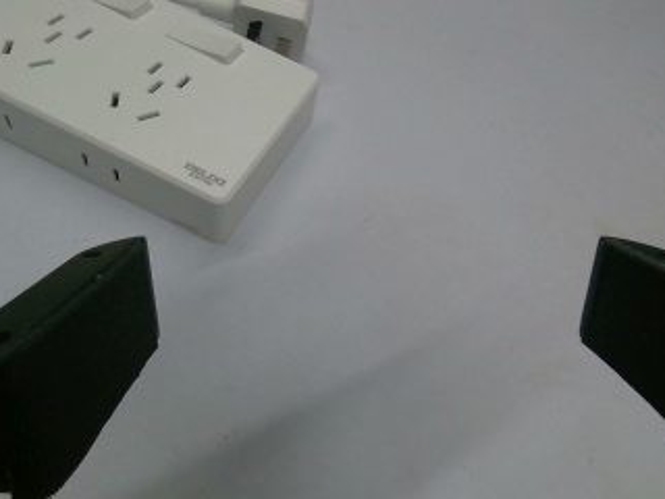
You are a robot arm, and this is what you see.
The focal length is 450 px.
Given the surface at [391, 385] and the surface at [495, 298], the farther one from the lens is the surface at [495, 298].
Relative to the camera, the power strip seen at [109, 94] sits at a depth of 163 mm.
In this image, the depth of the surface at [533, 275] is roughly 196 mm.
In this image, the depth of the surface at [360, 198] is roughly 196 mm.
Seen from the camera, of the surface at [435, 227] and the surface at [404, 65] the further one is the surface at [404, 65].
